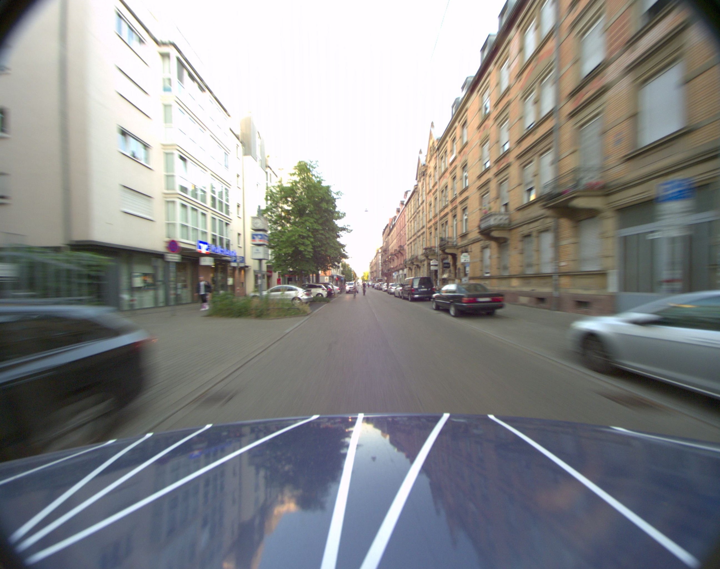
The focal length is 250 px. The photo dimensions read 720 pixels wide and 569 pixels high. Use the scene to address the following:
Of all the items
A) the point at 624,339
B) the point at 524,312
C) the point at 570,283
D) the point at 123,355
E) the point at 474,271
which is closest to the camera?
the point at 123,355

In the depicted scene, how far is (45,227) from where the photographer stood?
10555 mm

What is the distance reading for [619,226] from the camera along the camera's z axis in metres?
8.67

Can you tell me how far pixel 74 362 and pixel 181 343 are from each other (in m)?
5.12

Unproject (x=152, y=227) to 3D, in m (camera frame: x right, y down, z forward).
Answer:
(-11.34, -3.23, 13.72)

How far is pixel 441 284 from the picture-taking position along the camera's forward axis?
27040mm

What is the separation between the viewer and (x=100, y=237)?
10993 mm

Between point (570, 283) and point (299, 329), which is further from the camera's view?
point (570, 283)

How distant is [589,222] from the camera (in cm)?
974

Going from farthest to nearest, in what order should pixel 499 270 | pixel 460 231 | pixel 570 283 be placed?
pixel 460 231, pixel 499 270, pixel 570 283

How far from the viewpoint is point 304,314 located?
1211 cm

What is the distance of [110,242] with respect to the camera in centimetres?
1144

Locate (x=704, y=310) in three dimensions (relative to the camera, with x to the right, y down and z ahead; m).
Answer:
(4.01, 0.27, 2.95)

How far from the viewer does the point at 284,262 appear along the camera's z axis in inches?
730

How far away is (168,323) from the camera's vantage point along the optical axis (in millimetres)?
9970

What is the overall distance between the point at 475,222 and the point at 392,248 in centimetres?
4804

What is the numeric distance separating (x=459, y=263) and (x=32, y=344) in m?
23.1

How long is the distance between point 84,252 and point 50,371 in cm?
1246

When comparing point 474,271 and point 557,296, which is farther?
point 474,271

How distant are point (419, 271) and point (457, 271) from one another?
14.8m

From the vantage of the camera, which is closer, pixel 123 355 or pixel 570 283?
pixel 123 355

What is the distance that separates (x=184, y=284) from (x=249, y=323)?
10468 mm

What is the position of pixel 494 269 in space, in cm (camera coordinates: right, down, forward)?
(860, -118, 1632)
